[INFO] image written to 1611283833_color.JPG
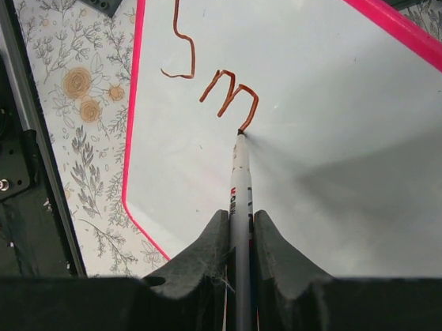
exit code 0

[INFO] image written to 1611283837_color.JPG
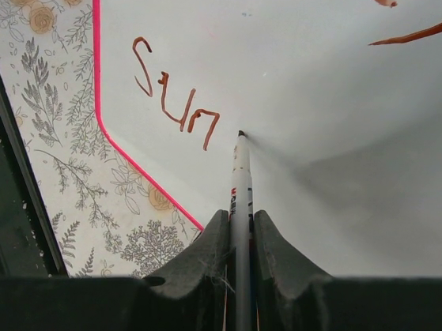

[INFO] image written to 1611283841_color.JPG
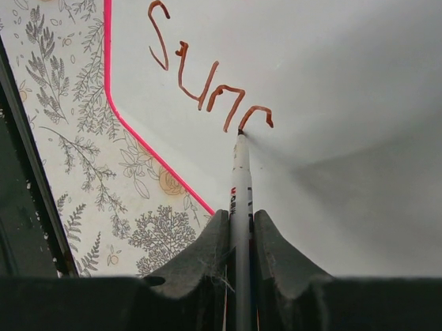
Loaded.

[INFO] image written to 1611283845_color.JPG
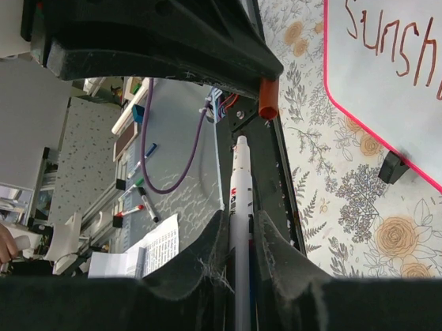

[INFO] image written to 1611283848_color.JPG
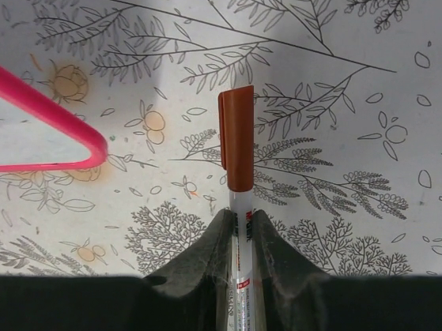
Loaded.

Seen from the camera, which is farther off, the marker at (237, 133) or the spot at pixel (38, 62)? The farther one is the spot at pixel (38, 62).
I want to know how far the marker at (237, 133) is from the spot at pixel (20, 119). That's roughly 0.070 m.
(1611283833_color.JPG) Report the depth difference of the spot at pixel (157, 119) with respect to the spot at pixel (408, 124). Something like 0.115 m.
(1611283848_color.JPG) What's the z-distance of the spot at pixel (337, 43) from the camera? Its depth is about 0.127 m.
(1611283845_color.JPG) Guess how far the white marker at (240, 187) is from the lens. Roughly 0.149 m.
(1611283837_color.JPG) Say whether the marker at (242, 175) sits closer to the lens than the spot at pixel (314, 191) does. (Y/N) Y
